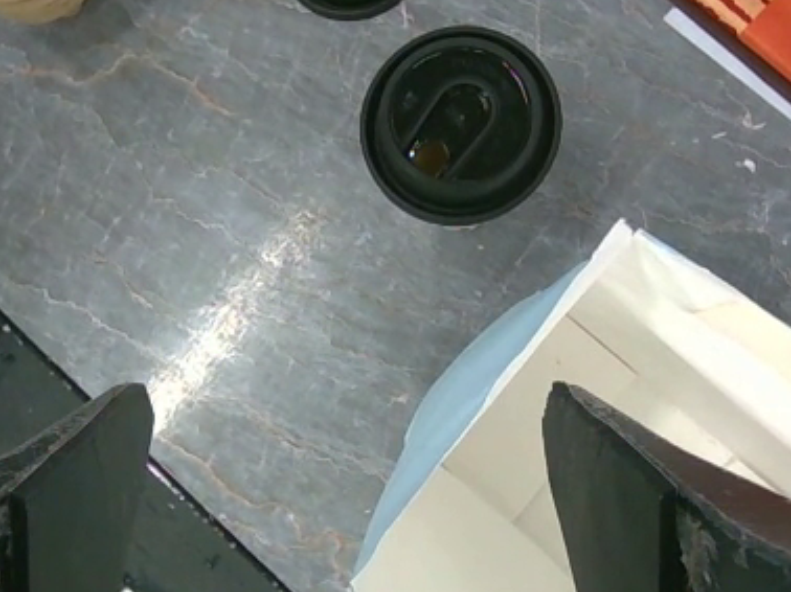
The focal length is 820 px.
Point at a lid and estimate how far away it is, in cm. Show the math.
Position in the image: (459, 120)
Opposite edges: (363, 126), (559, 126)
Apparent size = 559 - 363 = 196 px
Real size ≈ 8.7 cm
Depth = focal length · real size / apparent size = 820 · 8.7 / 196 = 36.4 cm
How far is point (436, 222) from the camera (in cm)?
36.7
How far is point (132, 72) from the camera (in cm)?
50.5
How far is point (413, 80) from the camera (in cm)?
35.8
